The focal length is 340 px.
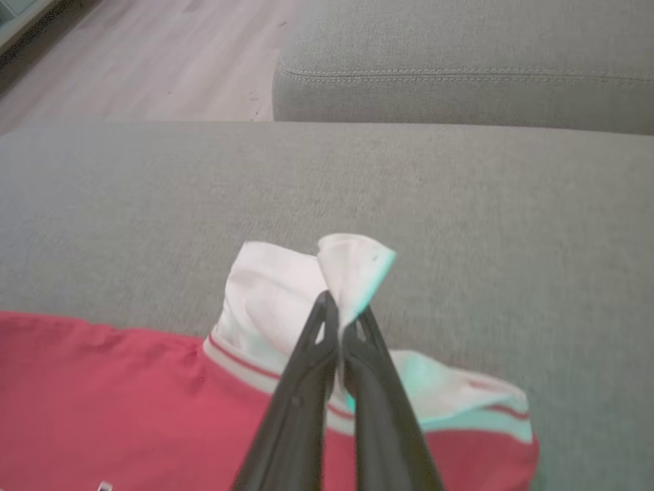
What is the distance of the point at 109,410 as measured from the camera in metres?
0.18

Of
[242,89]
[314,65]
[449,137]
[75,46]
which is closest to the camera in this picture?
[449,137]

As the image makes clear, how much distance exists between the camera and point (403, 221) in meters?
0.20

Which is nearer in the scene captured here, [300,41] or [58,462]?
[58,462]

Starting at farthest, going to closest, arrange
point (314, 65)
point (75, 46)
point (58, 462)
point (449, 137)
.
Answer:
point (75, 46), point (314, 65), point (449, 137), point (58, 462)

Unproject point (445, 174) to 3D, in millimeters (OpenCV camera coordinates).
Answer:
(77, -46, 219)

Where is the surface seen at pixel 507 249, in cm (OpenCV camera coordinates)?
(9.7, 0.2, 17.6)

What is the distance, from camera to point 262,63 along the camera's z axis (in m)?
1.15

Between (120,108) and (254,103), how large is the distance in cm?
61.3

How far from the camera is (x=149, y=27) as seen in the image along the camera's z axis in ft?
5.38

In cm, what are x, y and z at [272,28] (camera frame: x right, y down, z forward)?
(-19.4, -77.9, 125.7)

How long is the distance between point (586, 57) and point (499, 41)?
7.9 cm

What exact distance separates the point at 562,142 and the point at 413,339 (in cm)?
16.2

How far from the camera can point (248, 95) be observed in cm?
107.6

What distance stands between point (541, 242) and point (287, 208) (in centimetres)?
15.6

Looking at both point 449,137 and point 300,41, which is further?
point 300,41

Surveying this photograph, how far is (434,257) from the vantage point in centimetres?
18.5

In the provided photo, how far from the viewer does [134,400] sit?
0.18 m

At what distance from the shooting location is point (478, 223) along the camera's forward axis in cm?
19.1

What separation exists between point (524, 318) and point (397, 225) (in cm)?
8.5

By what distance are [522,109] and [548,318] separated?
10.44 inches

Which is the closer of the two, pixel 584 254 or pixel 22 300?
pixel 584 254

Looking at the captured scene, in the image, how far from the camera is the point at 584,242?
0.553 ft
